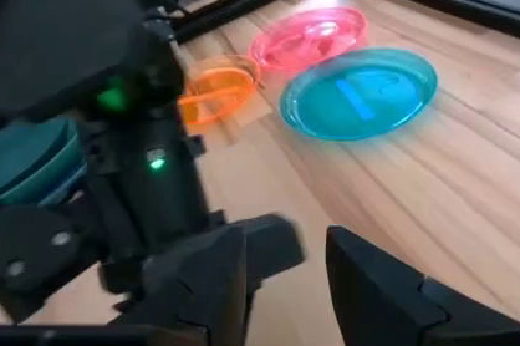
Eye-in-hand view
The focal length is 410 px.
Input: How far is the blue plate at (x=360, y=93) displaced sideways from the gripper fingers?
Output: 10 centimetres right
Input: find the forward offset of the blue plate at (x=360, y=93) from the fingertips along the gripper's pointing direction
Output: 33 centimetres
